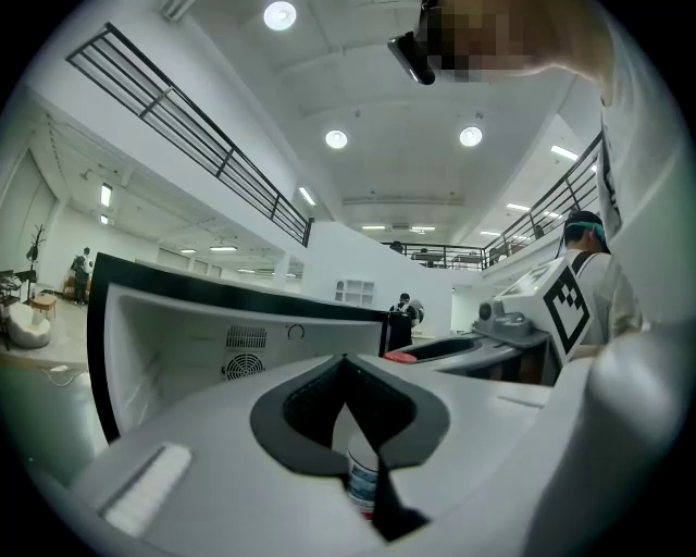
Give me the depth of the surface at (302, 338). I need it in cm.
About 41.2 centimeters.
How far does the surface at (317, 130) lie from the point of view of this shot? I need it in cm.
About 372.4 centimeters.
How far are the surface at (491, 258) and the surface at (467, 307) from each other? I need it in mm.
About 1964 millimeters.
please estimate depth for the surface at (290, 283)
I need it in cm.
About 589.3 centimeters.
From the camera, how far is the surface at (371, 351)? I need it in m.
About 0.295 meters.
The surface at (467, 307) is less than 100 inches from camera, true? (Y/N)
N.
